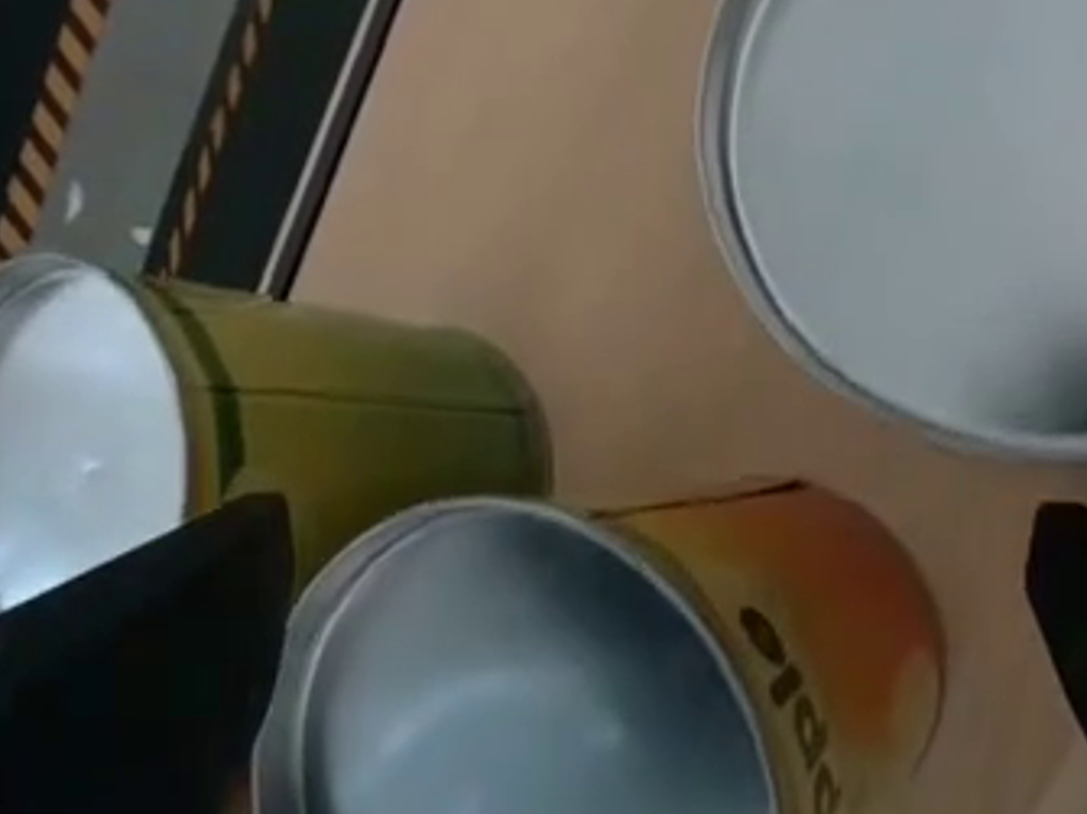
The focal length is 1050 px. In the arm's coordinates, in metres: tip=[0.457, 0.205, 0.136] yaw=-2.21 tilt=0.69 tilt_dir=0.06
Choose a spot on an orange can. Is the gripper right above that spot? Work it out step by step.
Orange can: pixel (585, 724)
Going straight down, the gripper lands at: (688, 559)
Offset right in the image ≈ -0.009 m
Offset up in the image ≈ -0.017 m
Image right, in the arm's axes = (cos(yaw), sin(yaw)) = (cos(-2.21), sin(-2.21)) = (-0.597, -0.803)
Image up, in the arm's axes = (-sin(yaw), cos(yaw)) = (0.803, -0.597)
Move = offset right × image right + offset up × image up = -0.009 × (-0.597, -0.803) + (-0.017) × (0.803, -0.597) = (-0.008, 0.017) m
New position = tip + move = (0.457, 0.205) + (-0.008, 0.017) = (0.449, 0.222) m
Length of the move = √((-0.008)² + 0.017²) = 0.019 m
Lined up (within 0.02 m)? 0.019 < 0.02, so yes
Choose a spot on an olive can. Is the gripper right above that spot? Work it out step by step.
Olive can: pixel (98, 432)
Going straight down, the gripper lands at: (688, 559)
Offset right in the image ≈ -0.080 m
Offset up in the image ≈ 0.017 m
Image right, in the arm's axes = (cos(yaw), sin(yaw)) = (cos(-2.21), sin(-2.21)) = (-0.597, -0.803)
Image up, in the arm's axes = (-sin(yaw), cos(yaw)) = (0.803, -0.597)
Move = offset right × image right + offset up × image up = -0.080 × (-0.597, -0.803) + 0.017 × (0.803, -0.597) = (0.061, 0.054) m
New position = tip + move = (0.457, 0.205) + (0.061, 0.054) = (0.518, 0.259) m
Length of the move = √(0.061² + 0.054²) = 0.081 m
Lined up (within 0.02 m)? 0.081 ≥ 0.02, so no
